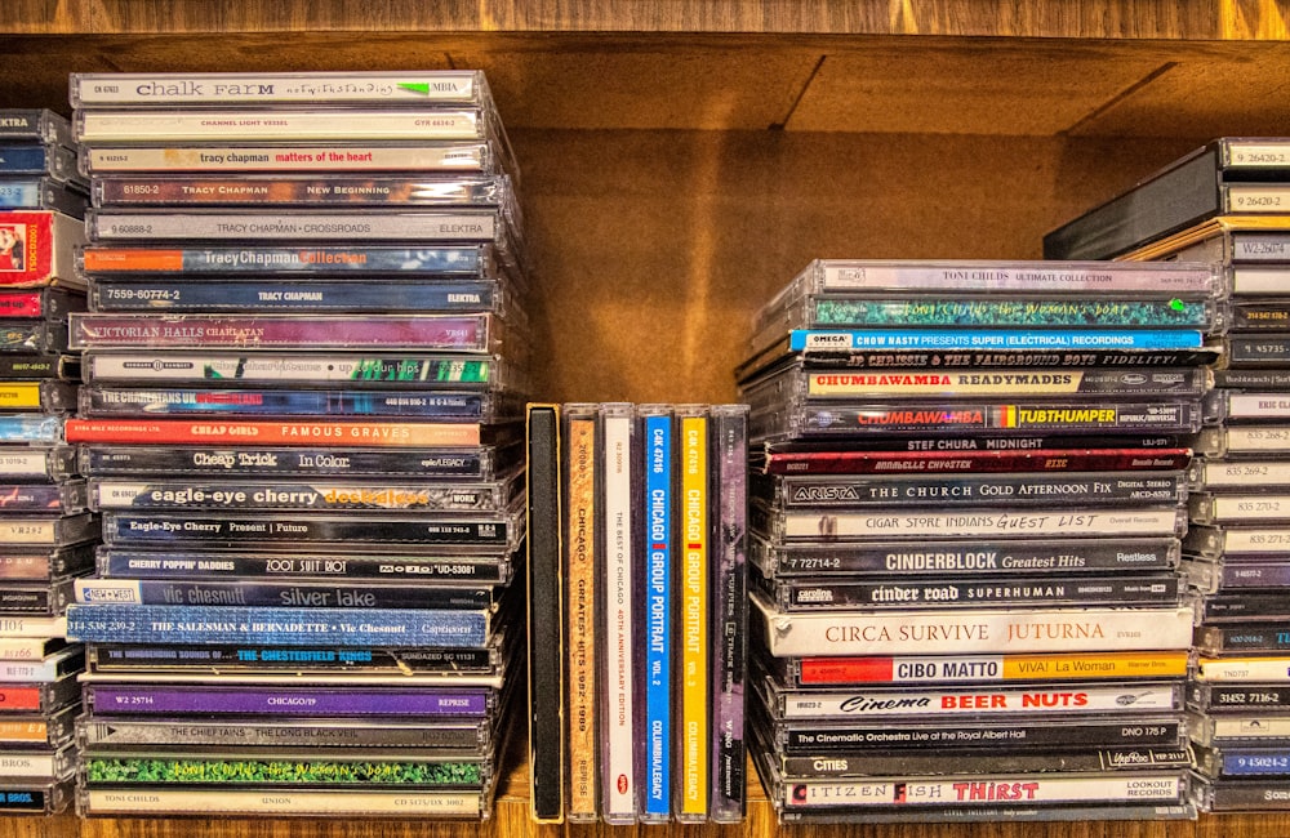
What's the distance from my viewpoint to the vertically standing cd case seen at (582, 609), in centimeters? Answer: 26.5 cm.
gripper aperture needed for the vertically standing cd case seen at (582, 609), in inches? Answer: 0.3 in.
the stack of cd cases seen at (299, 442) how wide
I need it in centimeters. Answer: 13.8 cm.
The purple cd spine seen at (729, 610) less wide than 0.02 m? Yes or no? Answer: Yes.
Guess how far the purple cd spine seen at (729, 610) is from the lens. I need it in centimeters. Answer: 26.4 cm.
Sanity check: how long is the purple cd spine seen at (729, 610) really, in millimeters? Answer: 123 mm.
